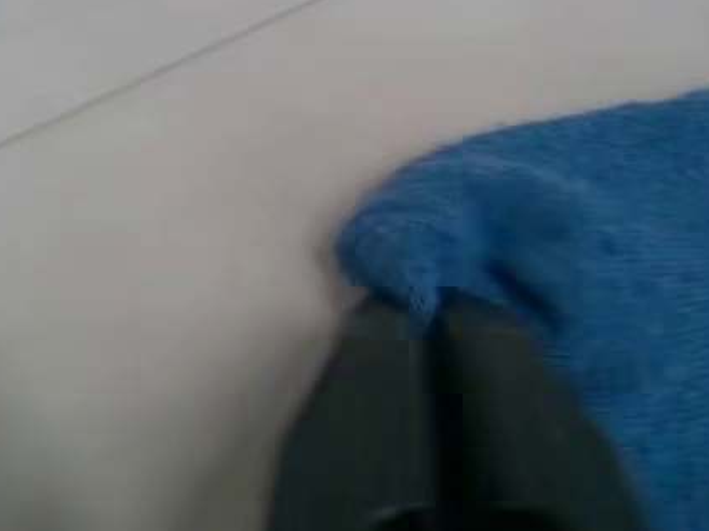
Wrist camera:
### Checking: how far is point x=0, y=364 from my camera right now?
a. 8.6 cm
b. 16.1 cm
a

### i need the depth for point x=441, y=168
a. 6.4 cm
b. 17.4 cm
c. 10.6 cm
c

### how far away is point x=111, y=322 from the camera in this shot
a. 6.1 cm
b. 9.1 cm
b

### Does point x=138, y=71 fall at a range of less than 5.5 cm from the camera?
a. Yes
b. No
b

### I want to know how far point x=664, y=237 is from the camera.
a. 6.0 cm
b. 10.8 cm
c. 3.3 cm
b

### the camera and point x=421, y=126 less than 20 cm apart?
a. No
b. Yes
b

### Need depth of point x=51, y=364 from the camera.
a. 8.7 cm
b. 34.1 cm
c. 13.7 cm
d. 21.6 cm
a

